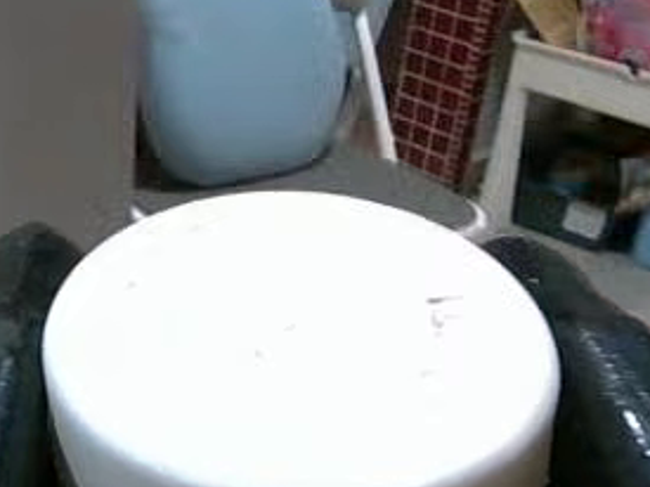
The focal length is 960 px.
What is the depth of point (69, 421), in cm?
6.2
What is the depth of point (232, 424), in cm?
6.0
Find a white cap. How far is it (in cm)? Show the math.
Position in the image: (301, 386)
Opposite edges: (60, 442), (547, 442)
Apparent span = 547 - 60 = 487 px
Actual span ≈ 3.2 cm
Distance from the camera = focal length · actual span / apparent span = 960 · 3.2 / 487 = 6.3 cm
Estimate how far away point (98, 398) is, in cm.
6.2
